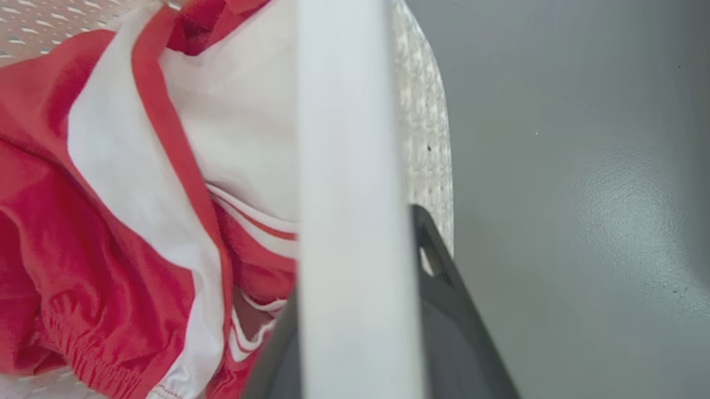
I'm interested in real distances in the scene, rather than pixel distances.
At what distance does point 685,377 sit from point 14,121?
290mm

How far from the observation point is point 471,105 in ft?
0.67

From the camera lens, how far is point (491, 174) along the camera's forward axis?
20.3 centimetres

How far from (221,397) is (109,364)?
46 mm

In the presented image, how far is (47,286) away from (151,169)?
7.0cm

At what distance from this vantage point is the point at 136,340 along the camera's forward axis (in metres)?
0.17

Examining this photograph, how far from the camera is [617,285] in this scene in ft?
0.62

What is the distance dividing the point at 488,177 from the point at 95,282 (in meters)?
0.17

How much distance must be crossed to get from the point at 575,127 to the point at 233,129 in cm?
14.0

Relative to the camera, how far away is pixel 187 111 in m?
0.16

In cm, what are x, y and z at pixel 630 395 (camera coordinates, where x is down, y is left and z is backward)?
(8.4, -11.8, -19.3)

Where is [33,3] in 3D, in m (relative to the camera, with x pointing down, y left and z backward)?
(-0.082, 0.134, -0.182)

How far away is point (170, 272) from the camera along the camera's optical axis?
0.18 m

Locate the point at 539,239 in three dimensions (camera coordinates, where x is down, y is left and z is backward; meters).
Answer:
(0.018, -0.081, -0.199)

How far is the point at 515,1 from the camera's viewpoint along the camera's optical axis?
7.58 inches

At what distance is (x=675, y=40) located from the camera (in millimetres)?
174

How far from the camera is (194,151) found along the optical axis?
16.3 cm

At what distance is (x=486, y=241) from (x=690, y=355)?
0.09 m
